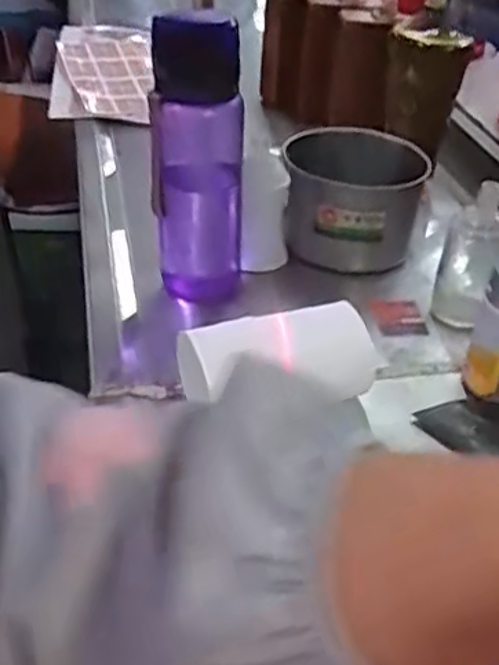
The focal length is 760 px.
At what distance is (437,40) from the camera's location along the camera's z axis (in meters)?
0.875

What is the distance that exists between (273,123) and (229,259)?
0.524 meters

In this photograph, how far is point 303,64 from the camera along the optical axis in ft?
3.510

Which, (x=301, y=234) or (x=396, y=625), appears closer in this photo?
(x=396, y=625)

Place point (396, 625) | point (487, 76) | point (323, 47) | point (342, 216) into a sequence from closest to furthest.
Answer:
point (396, 625)
point (342, 216)
point (323, 47)
point (487, 76)

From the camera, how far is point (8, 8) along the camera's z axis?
222.7cm

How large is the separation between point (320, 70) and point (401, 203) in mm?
438

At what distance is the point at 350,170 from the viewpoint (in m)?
0.749

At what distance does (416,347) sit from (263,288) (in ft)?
0.523

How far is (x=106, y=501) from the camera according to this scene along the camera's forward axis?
216mm

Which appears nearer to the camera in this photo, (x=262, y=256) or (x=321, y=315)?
(x=321, y=315)

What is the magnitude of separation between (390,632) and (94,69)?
0.985 meters

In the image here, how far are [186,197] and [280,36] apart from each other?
523mm

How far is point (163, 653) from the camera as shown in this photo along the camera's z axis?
19.6 cm

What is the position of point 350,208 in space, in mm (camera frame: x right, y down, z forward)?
(90, -109, 677)

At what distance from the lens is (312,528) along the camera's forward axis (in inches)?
7.56

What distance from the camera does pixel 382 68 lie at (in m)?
0.939

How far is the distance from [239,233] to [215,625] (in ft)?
1.730

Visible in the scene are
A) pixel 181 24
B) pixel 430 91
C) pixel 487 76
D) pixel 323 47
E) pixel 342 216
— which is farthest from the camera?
pixel 487 76

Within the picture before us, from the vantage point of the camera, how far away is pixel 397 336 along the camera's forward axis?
0.654m

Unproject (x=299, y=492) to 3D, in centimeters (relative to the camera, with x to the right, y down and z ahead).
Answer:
(1.3, 4.2, 19.6)

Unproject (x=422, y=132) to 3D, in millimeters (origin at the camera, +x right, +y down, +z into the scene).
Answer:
(200, -230, 884)

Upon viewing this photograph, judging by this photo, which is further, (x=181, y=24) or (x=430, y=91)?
(x=430, y=91)
